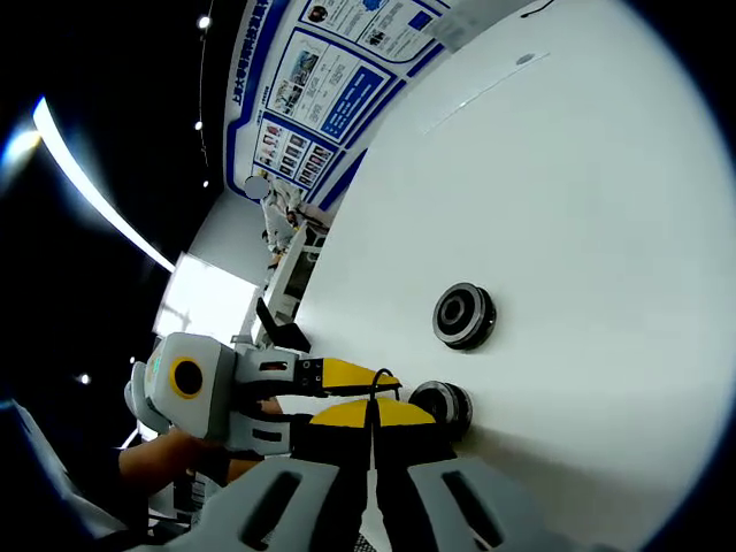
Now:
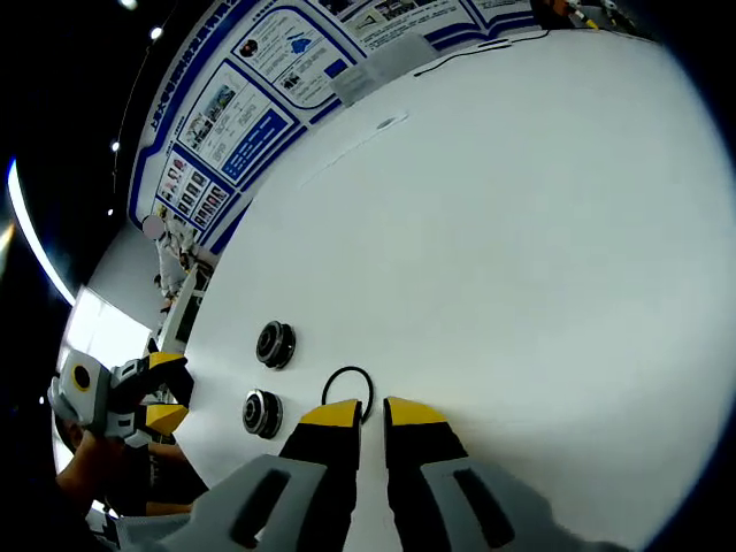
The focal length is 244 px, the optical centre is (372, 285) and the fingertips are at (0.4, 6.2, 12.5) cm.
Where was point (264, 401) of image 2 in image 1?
[453, 402]
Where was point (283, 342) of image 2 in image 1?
[485, 315]
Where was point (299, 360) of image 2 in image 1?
[501, 339]
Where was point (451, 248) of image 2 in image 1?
out of view
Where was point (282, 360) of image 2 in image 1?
[478, 340]
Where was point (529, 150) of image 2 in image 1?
out of view
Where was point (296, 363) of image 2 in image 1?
[496, 344]
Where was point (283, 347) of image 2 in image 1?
[484, 323]
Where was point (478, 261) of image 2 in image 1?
out of view
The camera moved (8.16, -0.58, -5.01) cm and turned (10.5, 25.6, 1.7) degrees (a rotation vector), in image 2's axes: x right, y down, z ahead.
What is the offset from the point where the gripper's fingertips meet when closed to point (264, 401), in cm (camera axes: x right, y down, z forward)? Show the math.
Match in image 1: (453, 402)
Lens distortion: too large to triangulate
Depth ≈ 16.7 cm
Right of the camera ≈ -8.8 cm
Down from the camera ≈ 9.4 cm
From the fingertips = (right, down, depth) − fingertips = (-8.8, 9.4, 16.7) − (0.4, 6.2, 12.5) = (-9.2, 3.2, 4.2) cm
Is that point where the fingertips would close? no
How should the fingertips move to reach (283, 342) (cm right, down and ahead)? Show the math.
Match in image 1: (485, 315)
Lens distortion: too large to triangulate
Depth ≈ 19.6 cm
Right of the camera ≈ -7.7 cm
Down from the camera ≈ 4.9 cm
From the fingertips = (right, down, depth) − fingertips = (-7.7, 4.9, 19.6) − (0.4, 6.2, 12.5) = (-8.1, -1.3, 7.1) cm
Is that point where the fingertips would close? no
